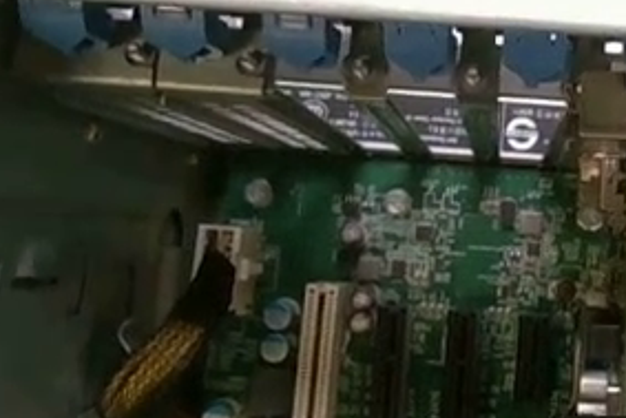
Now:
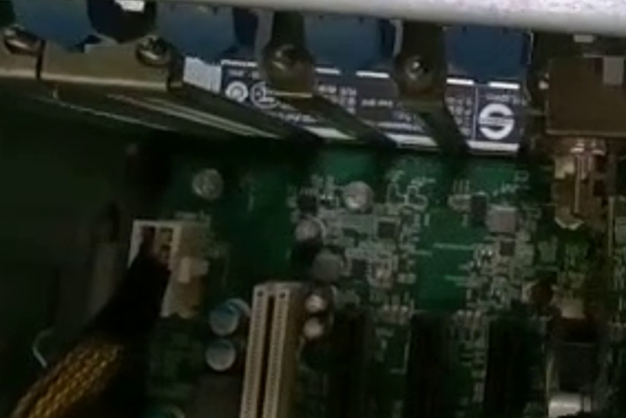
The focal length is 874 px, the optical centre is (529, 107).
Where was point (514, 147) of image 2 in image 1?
[539, 156]
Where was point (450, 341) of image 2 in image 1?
[482, 334]
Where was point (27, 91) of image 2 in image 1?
[133, 100]
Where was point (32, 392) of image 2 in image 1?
[125, 369]
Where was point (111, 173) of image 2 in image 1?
[176, 182]
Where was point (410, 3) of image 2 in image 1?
[489, 13]
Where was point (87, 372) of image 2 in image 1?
[174, 351]
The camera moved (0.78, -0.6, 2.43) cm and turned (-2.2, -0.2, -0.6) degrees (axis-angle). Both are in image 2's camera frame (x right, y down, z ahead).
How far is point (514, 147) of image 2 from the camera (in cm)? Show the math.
Same point in image 1: (539, 156)
Lens distortion: small
Corrected for the turn = (539, 156) rotated by (2.2, 0.2, 0.6) degrees = (542, 123)
Disparity in x = 542 - 514 = 28 px
Pixels from centre = 542 - 529 = 13 px
Depth = (focal length * move right - pixels from centre * move ahead) / disparity = (874 * 0.78 - 13 * 2.43) / 28 = (681.72 - 31.59) / 28 = 650.13 / 28 = 23.2 cm
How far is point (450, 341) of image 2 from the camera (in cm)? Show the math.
Same point in image 1: (482, 334)
Lens distortion: small
Corrected for the turn = (482, 334) rotated by (2.2, 0.2, 0.6) degrees = (483, 298)
Disparity in y = 298 - 341 = -43 px
Pixels from centre = 298 - 107 = 191 px
Depth = (focal length * move down - pixels from centre * move ahead) / disparity = (874 * (-0.6) - 191 * 2.43) / (-43) = (-524.4 - 464.13) / (-43) = -988.53 / (-43) = 23.0 cm
